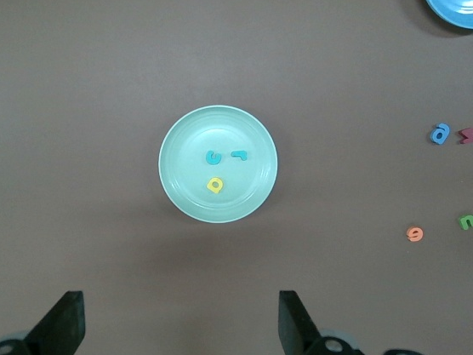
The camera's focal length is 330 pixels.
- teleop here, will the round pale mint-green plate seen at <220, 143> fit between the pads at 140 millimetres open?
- No
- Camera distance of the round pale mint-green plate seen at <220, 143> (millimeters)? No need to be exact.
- About 564 millimetres.
